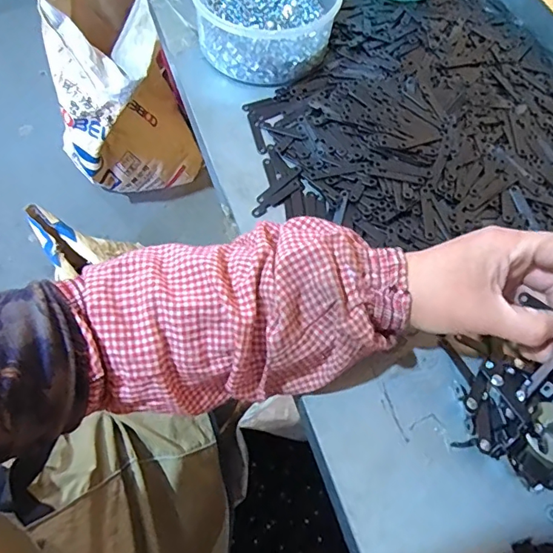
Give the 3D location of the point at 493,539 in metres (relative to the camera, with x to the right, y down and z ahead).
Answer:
(0.139, 0.169, 0.332)

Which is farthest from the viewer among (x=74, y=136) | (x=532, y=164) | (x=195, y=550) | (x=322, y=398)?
(x=74, y=136)

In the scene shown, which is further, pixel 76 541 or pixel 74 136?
pixel 74 136

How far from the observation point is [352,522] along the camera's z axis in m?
0.329

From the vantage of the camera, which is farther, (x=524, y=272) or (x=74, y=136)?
(x=74, y=136)

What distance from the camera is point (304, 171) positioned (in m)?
0.441

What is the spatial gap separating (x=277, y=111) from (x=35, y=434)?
13.95 inches

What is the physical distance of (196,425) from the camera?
24.07 inches

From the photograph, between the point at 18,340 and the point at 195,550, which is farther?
the point at 195,550

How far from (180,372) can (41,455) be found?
24.0 centimetres

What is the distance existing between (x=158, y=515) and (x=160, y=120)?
1084mm

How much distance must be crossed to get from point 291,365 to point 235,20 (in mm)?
366

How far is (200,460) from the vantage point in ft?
1.923

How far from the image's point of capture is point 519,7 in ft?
1.864

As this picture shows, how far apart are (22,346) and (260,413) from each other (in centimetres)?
45.7

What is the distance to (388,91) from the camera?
0.477 m

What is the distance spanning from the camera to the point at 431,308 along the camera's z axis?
311 millimetres

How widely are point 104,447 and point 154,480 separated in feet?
0.258

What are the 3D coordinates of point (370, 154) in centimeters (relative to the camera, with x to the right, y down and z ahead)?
(8.6, -11.3, 44.1)

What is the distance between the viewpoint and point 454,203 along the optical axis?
427 millimetres

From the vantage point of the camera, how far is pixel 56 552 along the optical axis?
39.6cm

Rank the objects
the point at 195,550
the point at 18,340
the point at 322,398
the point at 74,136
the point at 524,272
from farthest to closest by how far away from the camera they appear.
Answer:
the point at 74,136 > the point at 195,550 > the point at 322,398 > the point at 524,272 > the point at 18,340

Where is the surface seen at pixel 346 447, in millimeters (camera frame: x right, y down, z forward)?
(48, 118, 344)
